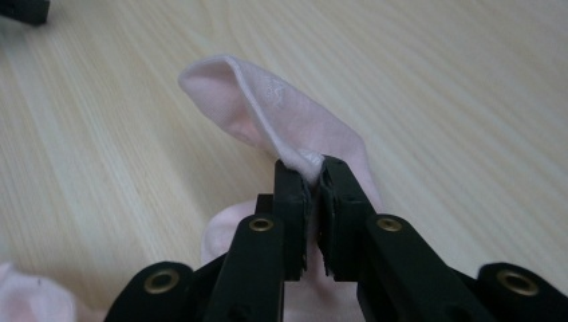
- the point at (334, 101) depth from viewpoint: 7.7 inches
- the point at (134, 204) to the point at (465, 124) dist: 8.4 inches
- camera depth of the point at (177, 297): 2.1 inches
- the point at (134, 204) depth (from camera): 6.7 inches
